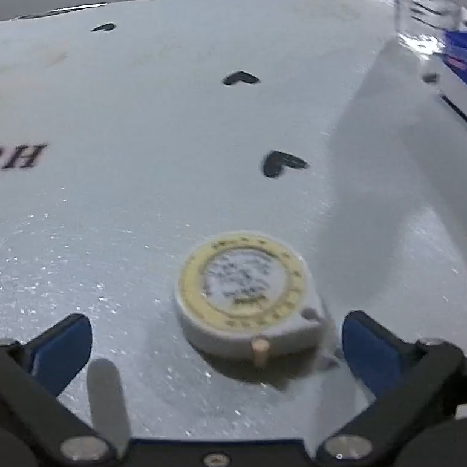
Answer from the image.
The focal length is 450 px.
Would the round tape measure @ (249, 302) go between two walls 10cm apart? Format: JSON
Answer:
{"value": true}
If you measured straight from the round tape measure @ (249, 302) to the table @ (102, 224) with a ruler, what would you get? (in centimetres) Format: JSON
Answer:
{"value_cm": 9.6}
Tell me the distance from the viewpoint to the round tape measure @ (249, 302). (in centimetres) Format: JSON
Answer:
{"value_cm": 15.6}
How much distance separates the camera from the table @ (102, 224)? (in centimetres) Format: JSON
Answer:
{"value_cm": 21.8}
